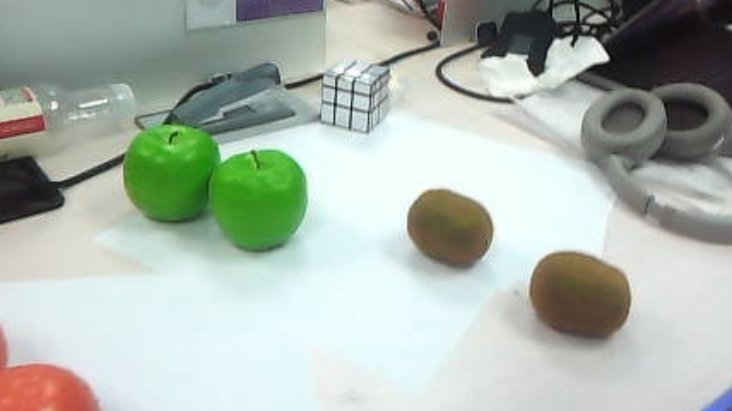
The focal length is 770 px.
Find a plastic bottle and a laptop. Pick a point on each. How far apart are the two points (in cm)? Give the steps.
Plastic bottle: at (17, 122), depth ≈ 70.0 cm
Laptop: at (667, 45), depth ≈ 112.7 cm
Gap in the image plane ≈ 75.4 cm
Depth gap = 112.7 - 70.0 = 42.7 cm
Straight-line distance = √(gap in the image plane² + depth gap²) = √(75.4² + 42.7²) = 86.7 cm
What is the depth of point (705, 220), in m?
0.694
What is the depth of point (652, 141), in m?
0.784
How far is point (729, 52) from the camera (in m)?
1.123
